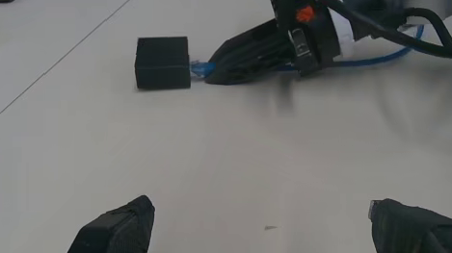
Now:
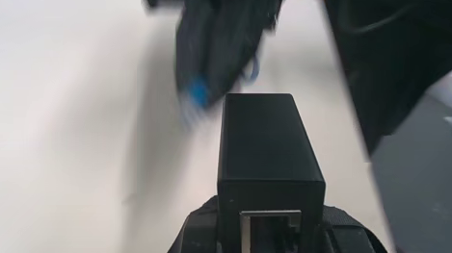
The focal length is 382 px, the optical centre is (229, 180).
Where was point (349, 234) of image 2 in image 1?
on the gripper
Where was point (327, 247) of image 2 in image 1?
on the gripper
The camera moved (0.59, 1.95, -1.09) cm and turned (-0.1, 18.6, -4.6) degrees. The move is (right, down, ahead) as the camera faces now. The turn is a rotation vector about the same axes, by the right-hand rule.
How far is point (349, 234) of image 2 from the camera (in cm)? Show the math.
Match in image 1: it moves with the camera, so can't triangulate
Depth by eye ≈ 7.4 cm
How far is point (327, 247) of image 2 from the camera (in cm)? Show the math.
Match in image 1: it moves with the camera, so can't triangulate
Depth by eye ≈ 7.3 cm
